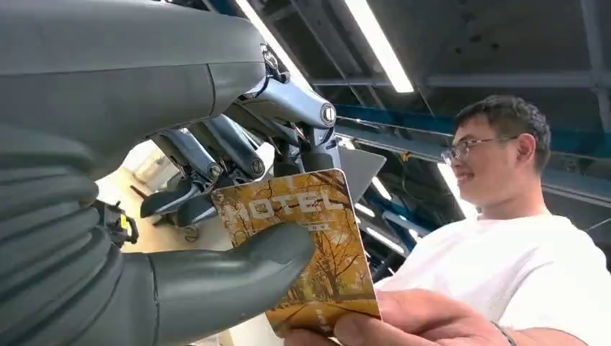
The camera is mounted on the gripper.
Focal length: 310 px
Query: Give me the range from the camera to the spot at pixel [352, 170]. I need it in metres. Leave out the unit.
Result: 0.546
